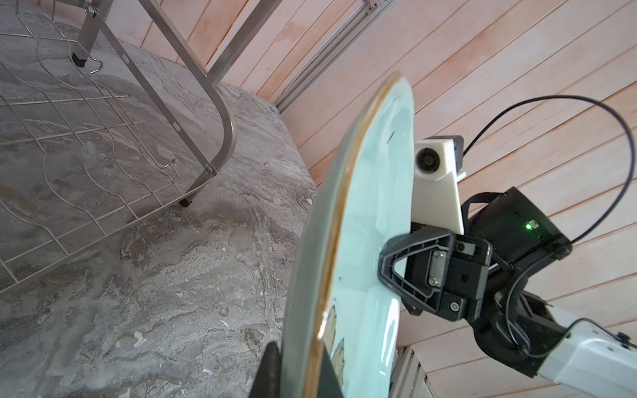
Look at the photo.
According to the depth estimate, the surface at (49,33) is three hundred twenty-eight millimetres from the camera.
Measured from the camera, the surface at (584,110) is five hundred forty-three millimetres away.
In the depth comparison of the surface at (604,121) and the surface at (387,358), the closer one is the surface at (387,358).
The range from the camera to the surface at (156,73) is four hundred forty-seven millimetres.
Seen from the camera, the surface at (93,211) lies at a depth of two hundred seventy-five millimetres.
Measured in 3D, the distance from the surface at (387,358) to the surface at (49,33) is five hundred twenty-nine millimetres.
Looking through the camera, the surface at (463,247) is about two hundred thirty-eight millimetres away.
